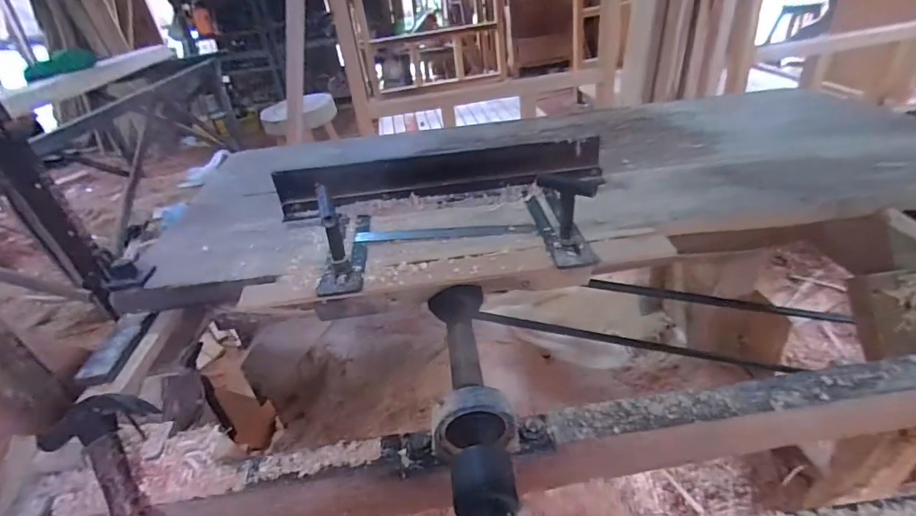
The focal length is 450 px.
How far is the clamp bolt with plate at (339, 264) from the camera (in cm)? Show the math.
Edge pixels: (323, 184), (323, 297)
Physical span ≈ 17.2 cm
Span in pixels = 297 - 184 = 113 px
Distance = focal length * physical span / span in pixels = 450 * 17.2 / 113 = 68.5 cm
